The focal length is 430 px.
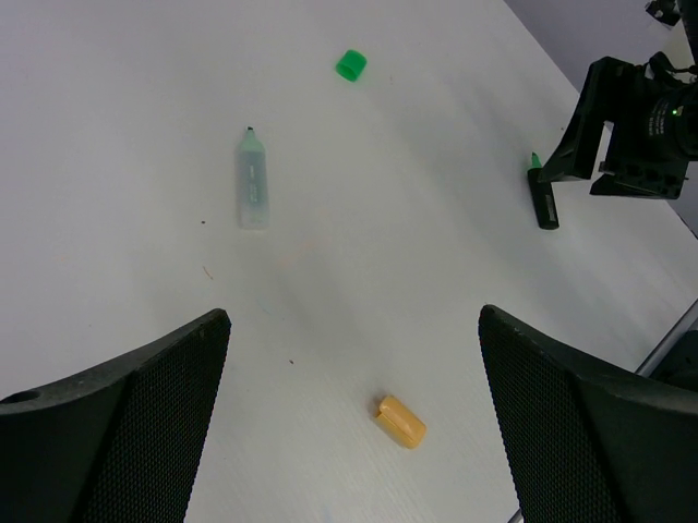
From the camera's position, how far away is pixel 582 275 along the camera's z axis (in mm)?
479

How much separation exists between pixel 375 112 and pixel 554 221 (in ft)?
0.767

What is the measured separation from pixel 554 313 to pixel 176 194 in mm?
385

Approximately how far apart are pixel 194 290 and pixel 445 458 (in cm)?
24.4

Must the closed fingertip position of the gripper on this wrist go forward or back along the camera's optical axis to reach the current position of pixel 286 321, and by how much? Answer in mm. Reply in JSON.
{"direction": "forward", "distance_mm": 199}

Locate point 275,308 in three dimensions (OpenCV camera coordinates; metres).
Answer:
(-0.065, 0.037, 0.350)

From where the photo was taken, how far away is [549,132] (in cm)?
55.5

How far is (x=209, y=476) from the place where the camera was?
0.291m

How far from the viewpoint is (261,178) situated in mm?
385

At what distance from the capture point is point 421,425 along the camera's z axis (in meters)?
0.339

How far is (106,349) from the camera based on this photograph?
0.299 m

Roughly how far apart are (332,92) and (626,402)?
44.3cm

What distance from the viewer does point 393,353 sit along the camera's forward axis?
0.369 metres

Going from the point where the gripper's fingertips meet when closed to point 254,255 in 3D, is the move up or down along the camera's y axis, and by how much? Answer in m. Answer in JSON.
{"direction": "up", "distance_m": 0.025}

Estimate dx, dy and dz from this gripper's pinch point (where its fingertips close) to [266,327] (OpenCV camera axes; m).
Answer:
(-0.069, 0.033, 0.192)

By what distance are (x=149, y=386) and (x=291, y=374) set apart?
0.248 m

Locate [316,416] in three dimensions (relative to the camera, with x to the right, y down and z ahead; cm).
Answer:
(-3.0, 11.9, 32.8)

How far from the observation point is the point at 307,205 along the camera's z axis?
395 mm

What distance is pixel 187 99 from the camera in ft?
1.296

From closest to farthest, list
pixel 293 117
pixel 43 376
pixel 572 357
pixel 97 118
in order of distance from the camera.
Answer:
pixel 572 357 → pixel 43 376 → pixel 97 118 → pixel 293 117

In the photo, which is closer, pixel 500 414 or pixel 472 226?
pixel 500 414

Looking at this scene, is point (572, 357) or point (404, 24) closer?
point (572, 357)

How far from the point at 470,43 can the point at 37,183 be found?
0.526 metres

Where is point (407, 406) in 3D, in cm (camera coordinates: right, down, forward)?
(4.3, 12.0, 35.5)

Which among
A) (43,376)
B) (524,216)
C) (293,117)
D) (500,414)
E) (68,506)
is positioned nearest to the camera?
(68,506)

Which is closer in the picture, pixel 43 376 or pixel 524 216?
pixel 43 376

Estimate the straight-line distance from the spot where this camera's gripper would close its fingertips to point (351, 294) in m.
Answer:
0.227
